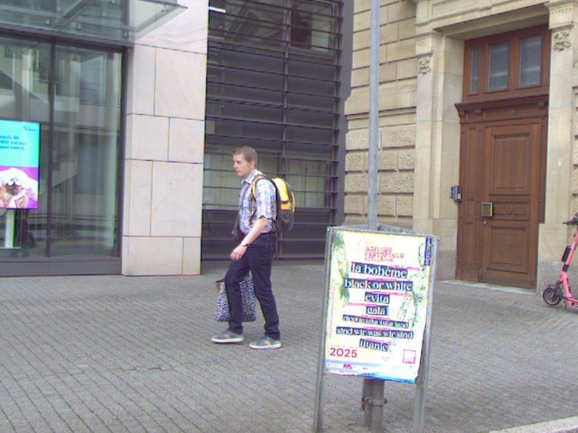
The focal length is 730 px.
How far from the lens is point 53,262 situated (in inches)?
415

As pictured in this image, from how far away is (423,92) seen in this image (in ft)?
40.4

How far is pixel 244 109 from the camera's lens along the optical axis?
1317 centimetres

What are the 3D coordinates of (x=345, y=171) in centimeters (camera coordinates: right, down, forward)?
(106, -82, 1393)

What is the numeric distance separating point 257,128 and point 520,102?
4.54 m

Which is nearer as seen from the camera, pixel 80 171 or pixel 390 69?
pixel 390 69

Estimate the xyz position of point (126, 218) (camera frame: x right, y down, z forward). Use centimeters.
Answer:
(-246, 3, 1089)

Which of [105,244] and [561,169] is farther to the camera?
[105,244]

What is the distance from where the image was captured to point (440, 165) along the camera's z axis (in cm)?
1238

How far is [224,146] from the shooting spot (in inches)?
537

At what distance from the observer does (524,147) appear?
11485 millimetres

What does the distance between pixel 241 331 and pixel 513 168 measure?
21.1 feet

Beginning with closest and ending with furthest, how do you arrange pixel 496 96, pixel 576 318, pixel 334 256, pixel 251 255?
pixel 334 256, pixel 251 255, pixel 576 318, pixel 496 96

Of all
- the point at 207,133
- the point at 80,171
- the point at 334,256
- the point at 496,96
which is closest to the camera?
the point at 334,256

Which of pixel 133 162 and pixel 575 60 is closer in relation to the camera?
pixel 575 60

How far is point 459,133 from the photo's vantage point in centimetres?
1250

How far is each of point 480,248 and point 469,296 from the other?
220cm

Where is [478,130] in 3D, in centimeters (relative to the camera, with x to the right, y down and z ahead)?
(313, -137, 1223)

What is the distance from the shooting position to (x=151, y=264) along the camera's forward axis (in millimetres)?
11142

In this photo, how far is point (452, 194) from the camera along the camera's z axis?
1260cm

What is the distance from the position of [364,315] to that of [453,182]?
8.41 metres

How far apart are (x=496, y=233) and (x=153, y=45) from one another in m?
6.14

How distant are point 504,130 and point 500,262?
2043 mm
